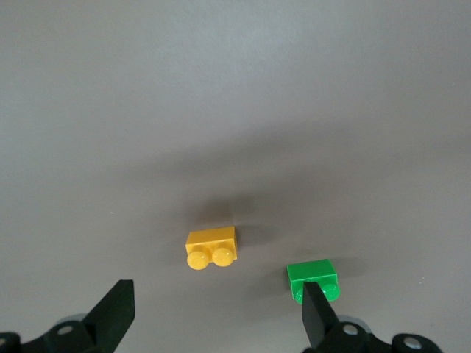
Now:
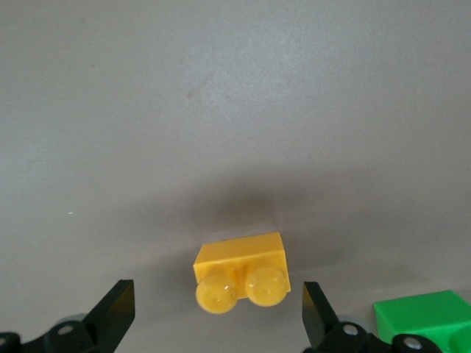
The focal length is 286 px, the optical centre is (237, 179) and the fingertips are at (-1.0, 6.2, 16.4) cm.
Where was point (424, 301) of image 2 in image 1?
[312, 264]
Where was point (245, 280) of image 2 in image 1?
[212, 254]
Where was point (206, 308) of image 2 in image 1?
[191, 267]
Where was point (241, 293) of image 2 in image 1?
[210, 259]
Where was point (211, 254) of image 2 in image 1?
[195, 239]
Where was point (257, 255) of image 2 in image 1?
[220, 241]
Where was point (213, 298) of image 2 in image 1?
[196, 262]
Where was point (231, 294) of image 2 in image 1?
[205, 260]
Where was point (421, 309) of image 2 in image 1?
[308, 268]
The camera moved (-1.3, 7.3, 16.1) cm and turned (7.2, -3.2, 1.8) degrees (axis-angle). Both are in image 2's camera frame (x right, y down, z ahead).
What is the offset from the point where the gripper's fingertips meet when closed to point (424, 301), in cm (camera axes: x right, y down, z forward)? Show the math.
Match in image 1: (312, 264)
Lens distortion: small
Corrected for the turn = (312, 264) rotated by (-7.2, 3.2, -1.8) degrees = (337, 304)
Parallax in x = 337 − 424 = -87 px
Pixels from centre = 337 − 237 = 100 px
Depth = (focal length × move right − pixels from centre × move ahead) / parallax = (286 × (-1.3) − 100 × 16.1) / (-87) = (-371.8 − 1610) / (-87) = -1981.8 / (-87) = 22.8 cm
Right of the camera = (x − centre x) × depth / focal length = (424 − 237) × 22.8 / 286 = 14.9 cm
Down from the camera = (y − centre y) × depth / focal length = (301 − 179) × 22.8 / 286 = 9.7 cm
From the fingertips = (right, down, depth) − fingertips = (14.9, 9.7, 22.8) − (-1.0, 6.2, 16.4) = (15.9, 3.5, 6.4) cm
Would the fingertips close on that exact spot? no
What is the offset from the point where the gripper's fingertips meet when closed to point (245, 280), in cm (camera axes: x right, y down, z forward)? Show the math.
Match in image 1: (212, 254)
Lens distortion: small
Corrected for the turn = (212, 254) rotated by (-7.2, 3.2, -1.8) degrees = (230, 294)
Parallax in x = 230 − 245 = -15 px
Pixels from centre = 230 − 237 = -7 px
Depth = (focal length × move right − pixels from centre × move ahead) / parallax = (286 × (-1.3) − (-7) × 16.1) / (-15) = (-371.8 − (-112.7)) / (-15) = -259.1 / (-15) = 17.3 cm
Right of the camera = (x − centre x) × depth / focal length = (245 − 237) × 17.3 / 286 = 0.5 cm
Down from the camera = (y − centre y) × depth / focal length = (280 − 179) × 17.3 / 286 = 6.1 cm
From the fingertips = (right, down, depth) − fingertips = (0.5, 6.1, 17.3) − (-1.0, 6.2, 16.4) = (1.5, -0.1, 0.9) cm
Would the fingertips close on that exact spot? maybe
